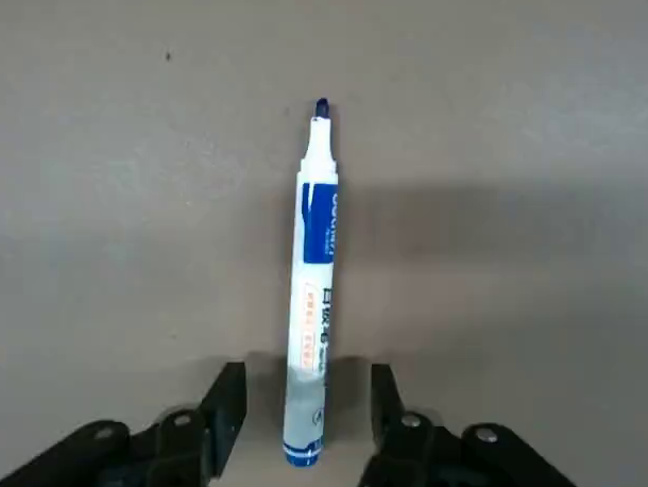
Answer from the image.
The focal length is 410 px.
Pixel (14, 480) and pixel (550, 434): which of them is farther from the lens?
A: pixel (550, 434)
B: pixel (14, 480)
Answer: A
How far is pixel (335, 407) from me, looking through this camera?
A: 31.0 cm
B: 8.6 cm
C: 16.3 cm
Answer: C
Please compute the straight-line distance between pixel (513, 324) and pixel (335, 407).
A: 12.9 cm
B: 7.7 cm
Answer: B
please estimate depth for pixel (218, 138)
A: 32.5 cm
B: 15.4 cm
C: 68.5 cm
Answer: B
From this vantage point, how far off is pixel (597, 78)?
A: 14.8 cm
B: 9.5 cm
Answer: A
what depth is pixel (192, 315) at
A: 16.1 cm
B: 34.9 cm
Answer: A
